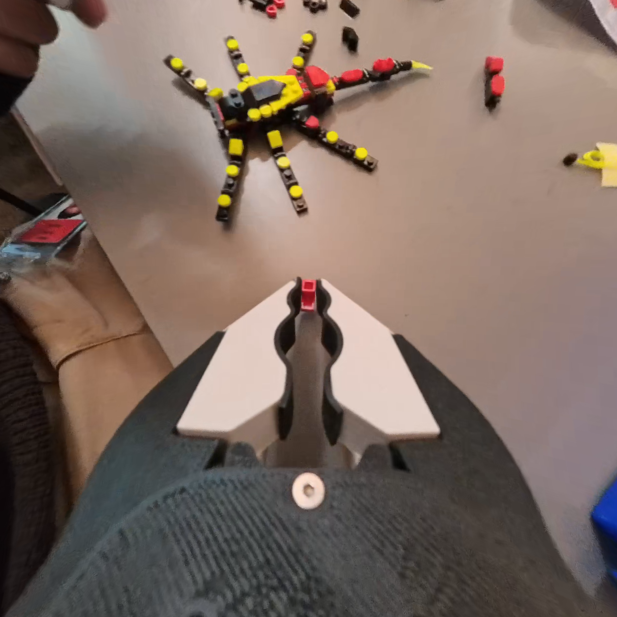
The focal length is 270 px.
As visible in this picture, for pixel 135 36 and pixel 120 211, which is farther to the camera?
pixel 135 36

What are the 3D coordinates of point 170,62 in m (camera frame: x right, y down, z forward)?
(-0.102, -0.181, 0.197)

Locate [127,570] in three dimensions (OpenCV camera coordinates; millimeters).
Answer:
(-27, 40, 41)

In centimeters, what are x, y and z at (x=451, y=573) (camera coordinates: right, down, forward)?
(2.2, 4.0, 4.1)

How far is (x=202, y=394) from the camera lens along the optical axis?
2.86 inches

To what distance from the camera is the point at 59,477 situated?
0.169 meters

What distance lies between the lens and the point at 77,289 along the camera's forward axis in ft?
0.739

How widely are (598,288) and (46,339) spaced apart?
15.05 inches

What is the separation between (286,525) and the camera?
46 mm

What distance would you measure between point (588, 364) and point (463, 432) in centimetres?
15.5

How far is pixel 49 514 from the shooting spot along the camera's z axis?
0.155 meters

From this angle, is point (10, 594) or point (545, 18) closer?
point (10, 594)

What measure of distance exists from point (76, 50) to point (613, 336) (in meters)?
0.435

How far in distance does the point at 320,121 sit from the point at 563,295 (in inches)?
7.85

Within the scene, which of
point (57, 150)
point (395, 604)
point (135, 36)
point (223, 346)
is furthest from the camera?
point (135, 36)

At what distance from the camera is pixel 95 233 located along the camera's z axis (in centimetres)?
18.2

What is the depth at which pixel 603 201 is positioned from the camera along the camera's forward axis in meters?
0.176

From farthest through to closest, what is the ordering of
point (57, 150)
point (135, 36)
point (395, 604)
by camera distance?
1. point (135, 36)
2. point (57, 150)
3. point (395, 604)

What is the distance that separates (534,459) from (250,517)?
0.171 meters

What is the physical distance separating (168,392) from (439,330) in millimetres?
147

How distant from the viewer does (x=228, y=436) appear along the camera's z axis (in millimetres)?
63

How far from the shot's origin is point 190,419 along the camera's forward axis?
67 millimetres
